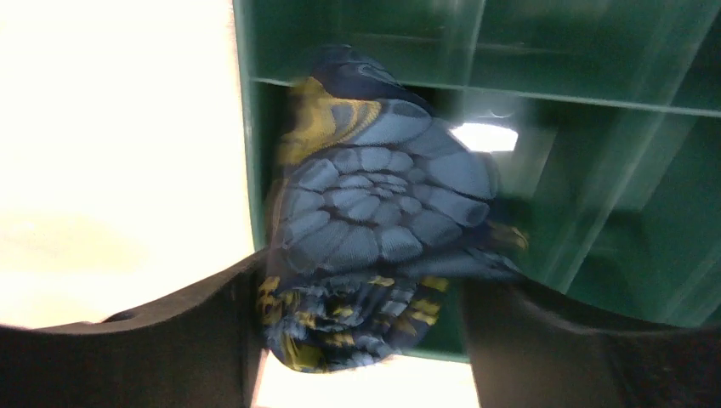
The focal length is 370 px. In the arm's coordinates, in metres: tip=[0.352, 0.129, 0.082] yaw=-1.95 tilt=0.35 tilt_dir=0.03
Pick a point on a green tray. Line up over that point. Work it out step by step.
Green tray: at (595, 51)
Where the gripper would land: (363, 247)
Error right in the image ~ 0.094 m
Error up in the image ~ 0.066 m
Image right, in the arm's axes = (cos(yaw), sin(yaw)) = (cos(-1.95), sin(-1.95)) = (-0.370, -0.929)
Image up, in the arm's axes = (-sin(yaw), cos(yaw)) = (0.929, -0.370)
Move = error right * image right + error up * image up = 0.094 * (-0.370, -0.929) + 0.066 * (0.929, -0.370) = (0.027, -0.112) m
Target = tip + move = (0.352, 0.129) + (0.027, -0.112) = (0.379, 0.017) m
Distance to move = sqrt(0.027**2 + (-0.112)**2) = 0.115 m
Already lined up (within 0.02 m)? 0.115 >= 0.02, so no
